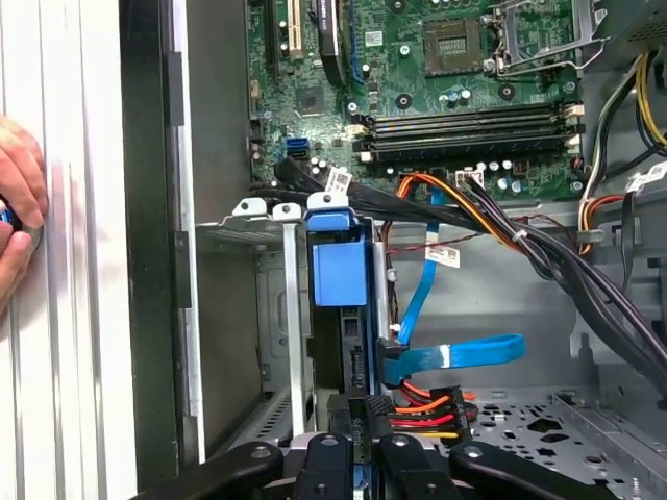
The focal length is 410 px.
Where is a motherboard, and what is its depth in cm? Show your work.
Position in the image: (383, 91)
Endpoints: (250, 100), (578, 100)
Size in pixels = 578 − 250 = 328 px
Actual size ≈ 24.6 cm
Distance from the camera = focal length × actual size ÷ size in pixels = 410 × 24.6 ÷ 328 = 30.8 cm
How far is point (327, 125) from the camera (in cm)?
32.1
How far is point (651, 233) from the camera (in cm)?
23.1
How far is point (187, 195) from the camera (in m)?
0.17
